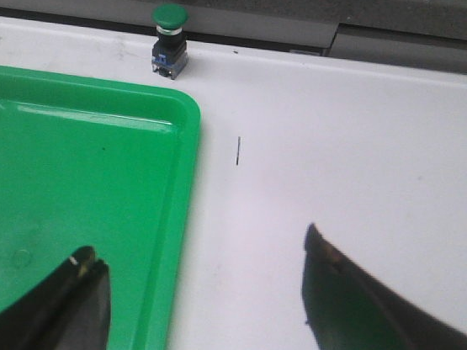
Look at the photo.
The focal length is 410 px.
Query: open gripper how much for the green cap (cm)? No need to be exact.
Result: Best guess: 4 centimetres.
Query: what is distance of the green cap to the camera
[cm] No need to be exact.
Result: It's 44 centimetres away.
